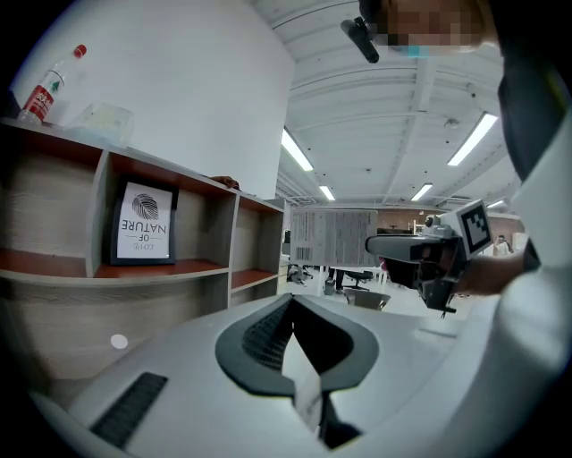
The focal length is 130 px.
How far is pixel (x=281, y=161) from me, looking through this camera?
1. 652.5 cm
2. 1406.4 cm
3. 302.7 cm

3

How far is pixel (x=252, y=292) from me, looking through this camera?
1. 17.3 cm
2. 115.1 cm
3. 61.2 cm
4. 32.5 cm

3

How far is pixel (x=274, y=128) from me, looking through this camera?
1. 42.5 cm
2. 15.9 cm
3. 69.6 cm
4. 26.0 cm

3

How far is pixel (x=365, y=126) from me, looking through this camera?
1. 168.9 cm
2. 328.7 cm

1

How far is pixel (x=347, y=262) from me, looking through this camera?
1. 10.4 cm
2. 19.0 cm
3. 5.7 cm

2

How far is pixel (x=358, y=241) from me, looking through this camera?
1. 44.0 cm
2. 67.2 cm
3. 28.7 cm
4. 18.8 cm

4

